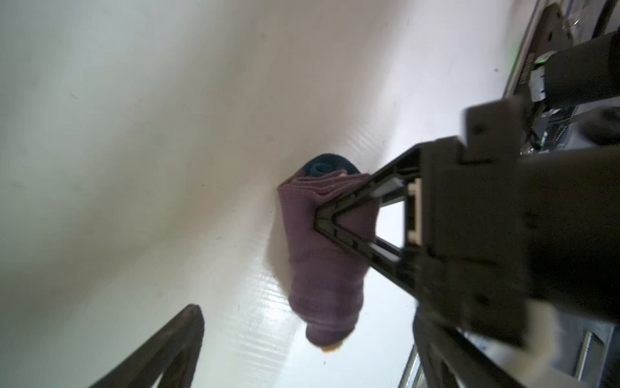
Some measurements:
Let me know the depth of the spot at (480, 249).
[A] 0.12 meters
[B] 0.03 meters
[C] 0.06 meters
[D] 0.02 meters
[C] 0.06 meters
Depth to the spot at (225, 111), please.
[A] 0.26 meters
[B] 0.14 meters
[B] 0.14 meters
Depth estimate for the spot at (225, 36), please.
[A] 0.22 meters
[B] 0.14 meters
[B] 0.14 meters
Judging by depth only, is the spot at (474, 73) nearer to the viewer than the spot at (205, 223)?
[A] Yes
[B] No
[B] No
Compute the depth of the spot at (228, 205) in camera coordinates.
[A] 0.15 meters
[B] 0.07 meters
[A] 0.15 meters
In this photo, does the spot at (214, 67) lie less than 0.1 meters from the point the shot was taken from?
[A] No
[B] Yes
[A] No
